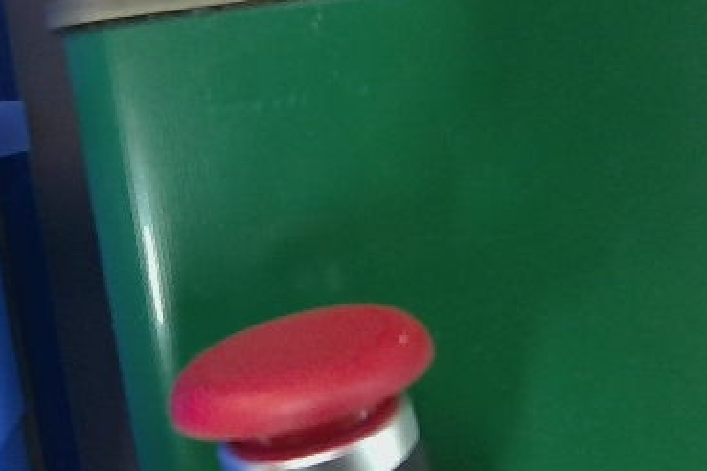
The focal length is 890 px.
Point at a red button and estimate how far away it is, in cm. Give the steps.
Position in the image: (307, 372)
Endpoints: (174, 420), (428, 335)
Apparent span = √((428 - 174)² + (420 - 335)²) = 268 px
True span ≈ 4.4 cm
Depth = focal length · true span / apparent span = 890 · 4.4 / 268 = 14.6 cm
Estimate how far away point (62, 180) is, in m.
0.237
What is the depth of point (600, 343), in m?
0.182
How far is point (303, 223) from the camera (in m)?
0.176
